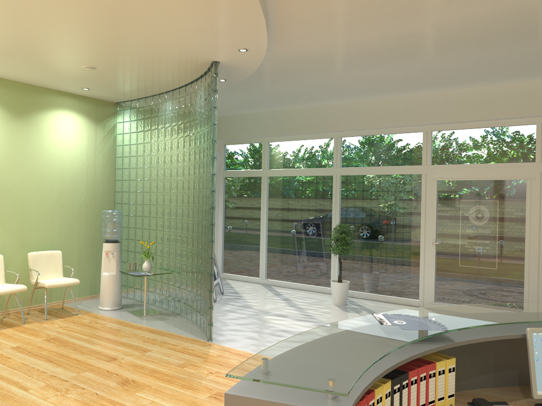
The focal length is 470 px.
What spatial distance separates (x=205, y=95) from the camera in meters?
6.13

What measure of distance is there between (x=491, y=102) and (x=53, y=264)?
7003mm

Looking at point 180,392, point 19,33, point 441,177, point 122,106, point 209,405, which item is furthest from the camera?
point 122,106

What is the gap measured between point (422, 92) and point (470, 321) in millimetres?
5971

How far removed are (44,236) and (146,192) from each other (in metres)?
1.65

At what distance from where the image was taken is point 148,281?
755 cm

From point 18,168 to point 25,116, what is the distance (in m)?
0.77

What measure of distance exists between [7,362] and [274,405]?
4370mm

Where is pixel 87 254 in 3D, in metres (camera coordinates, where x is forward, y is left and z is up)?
(7.76, 3.04, -0.84)

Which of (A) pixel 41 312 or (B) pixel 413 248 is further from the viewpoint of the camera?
(B) pixel 413 248

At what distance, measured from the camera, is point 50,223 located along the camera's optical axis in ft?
23.7

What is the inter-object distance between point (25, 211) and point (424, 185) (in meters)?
6.22

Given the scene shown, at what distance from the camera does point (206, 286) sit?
19.2 feet

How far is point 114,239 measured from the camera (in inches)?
280

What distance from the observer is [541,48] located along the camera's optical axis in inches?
210

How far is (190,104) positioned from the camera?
6.64 m

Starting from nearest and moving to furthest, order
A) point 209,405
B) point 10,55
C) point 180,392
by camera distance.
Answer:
point 209,405
point 180,392
point 10,55

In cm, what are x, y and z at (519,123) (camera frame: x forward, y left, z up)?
(694, -367, 117)

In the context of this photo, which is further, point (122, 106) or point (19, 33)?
point (122, 106)

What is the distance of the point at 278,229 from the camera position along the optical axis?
30.9ft

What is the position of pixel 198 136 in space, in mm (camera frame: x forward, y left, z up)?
(6354, 978, 906)

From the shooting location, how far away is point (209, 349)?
5.33m

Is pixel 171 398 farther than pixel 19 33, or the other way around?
pixel 19 33
